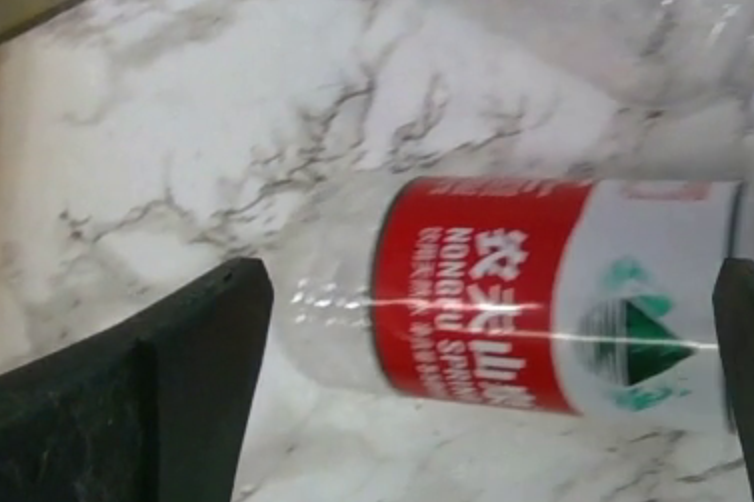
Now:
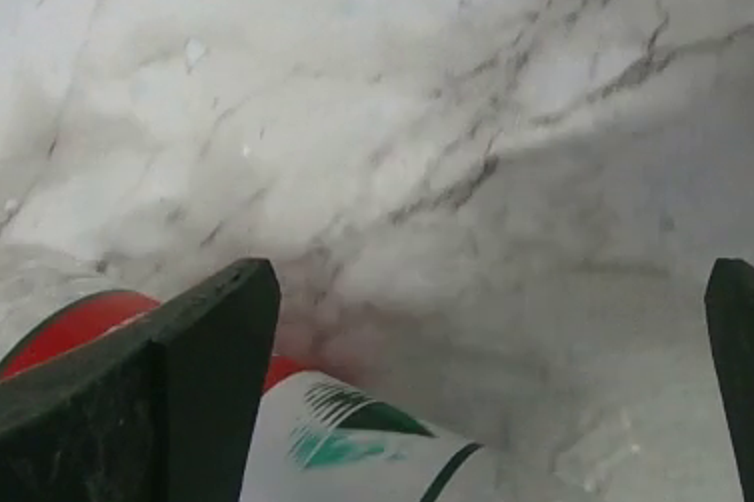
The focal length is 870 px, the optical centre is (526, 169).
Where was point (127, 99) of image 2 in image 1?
[362, 420]
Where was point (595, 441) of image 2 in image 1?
out of view
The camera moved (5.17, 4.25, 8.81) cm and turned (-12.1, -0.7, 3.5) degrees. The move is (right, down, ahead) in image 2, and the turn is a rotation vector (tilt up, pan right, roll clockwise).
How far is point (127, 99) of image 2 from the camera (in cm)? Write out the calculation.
Same point in image 1: (362, 420)
Lens distortion: small
Corrected for the turn = (362, 420) rotated by (12.1, 0.7, -3.5) degrees = (389, 238)
Disparity in x = 389 − 127 = 262 px
Pixels from centre = 389 − 526 = -137 px
Depth = (focal length × move right − pixels from centre × move ahead) / disparity = (870 × 5.17 − (-137) × 8.81) / 262 = (4497.9 − (-1206.97)) / 262 = 5704.87 / 262 = 21.8 cm
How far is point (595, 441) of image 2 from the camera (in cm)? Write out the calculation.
Same point in image 1: out of view, so can't triangulate
Estimated depth ≈ 18.7 cm
